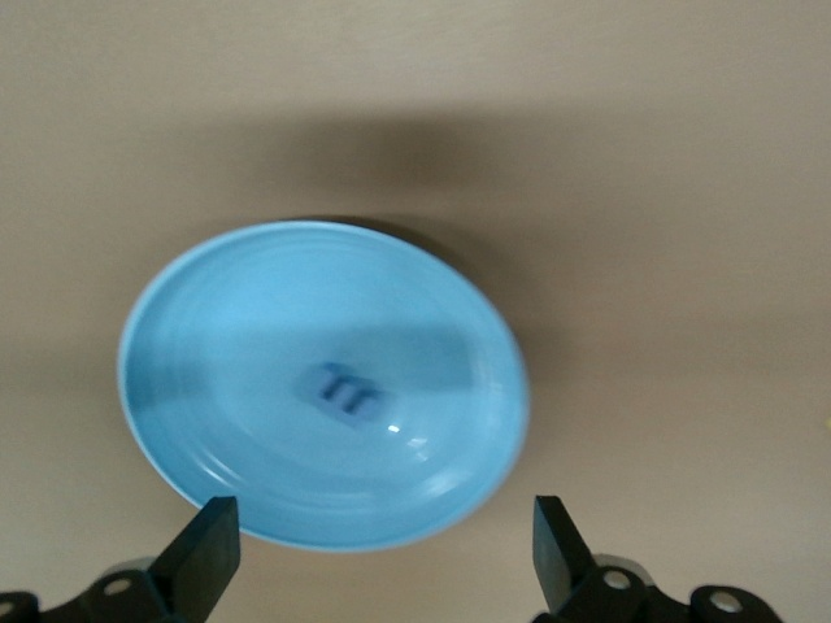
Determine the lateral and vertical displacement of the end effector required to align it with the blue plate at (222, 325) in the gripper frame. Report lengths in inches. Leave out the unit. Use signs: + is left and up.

[+3.4, +2.0]

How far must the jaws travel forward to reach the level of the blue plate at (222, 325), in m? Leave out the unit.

0.088

